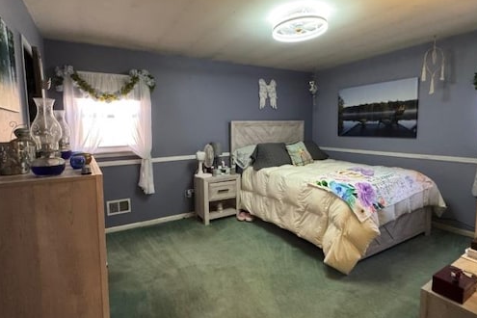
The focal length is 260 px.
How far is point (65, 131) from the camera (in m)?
1.82
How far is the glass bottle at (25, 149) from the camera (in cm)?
120.1
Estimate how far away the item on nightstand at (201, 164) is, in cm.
374.9
